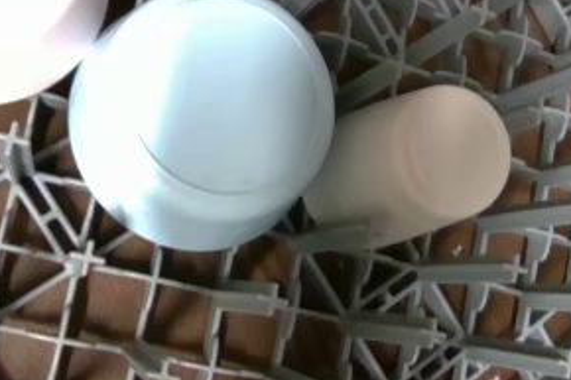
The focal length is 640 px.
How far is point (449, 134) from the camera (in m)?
0.267
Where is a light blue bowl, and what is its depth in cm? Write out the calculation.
Location: (201, 115)
Edge pixels: (115, 218), (286, 12)
Apparent span = √((286 - 115)² + (218 - 12)²) = 268 px
Physical span ≈ 11.2 cm
Distance = focal length · physical span / apparent span = 640 · 11.2 / 268 = 26.7 cm
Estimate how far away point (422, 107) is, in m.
0.266
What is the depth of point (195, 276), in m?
0.339
